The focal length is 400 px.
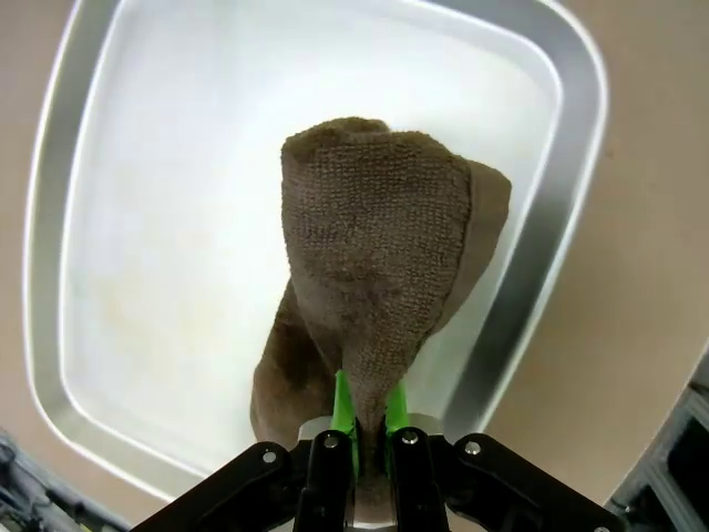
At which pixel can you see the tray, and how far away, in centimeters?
(554,255), 17.3 centimeters

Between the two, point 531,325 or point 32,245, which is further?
point 32,245

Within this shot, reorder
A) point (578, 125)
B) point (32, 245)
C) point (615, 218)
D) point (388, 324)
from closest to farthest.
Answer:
point (388, 324) → point (578, 125) → point (615, 218) → point (32, 245)

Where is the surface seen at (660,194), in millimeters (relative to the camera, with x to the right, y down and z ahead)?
(168, -44, 174)

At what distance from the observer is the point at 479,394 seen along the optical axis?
20.6 centimetres

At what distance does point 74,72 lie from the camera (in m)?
0.18

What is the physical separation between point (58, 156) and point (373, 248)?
0.22 m

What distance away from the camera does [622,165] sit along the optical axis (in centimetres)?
17.5

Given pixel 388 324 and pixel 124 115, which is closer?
pixel 388 324

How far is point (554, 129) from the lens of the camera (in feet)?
0.57

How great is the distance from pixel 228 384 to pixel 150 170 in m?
0.14

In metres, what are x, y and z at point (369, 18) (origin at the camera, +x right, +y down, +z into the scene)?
(0.007, -0.127, 0.174)

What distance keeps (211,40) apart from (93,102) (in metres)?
0.09

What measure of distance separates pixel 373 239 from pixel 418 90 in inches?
4.43

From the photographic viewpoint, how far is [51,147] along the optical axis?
0.19 metres

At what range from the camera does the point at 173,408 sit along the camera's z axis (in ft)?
0.81

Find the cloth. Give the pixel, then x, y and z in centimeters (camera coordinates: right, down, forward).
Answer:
(371, 288), at (0.5, 0.4, 11.1)

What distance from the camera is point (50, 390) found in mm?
241

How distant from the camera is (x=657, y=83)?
160mm
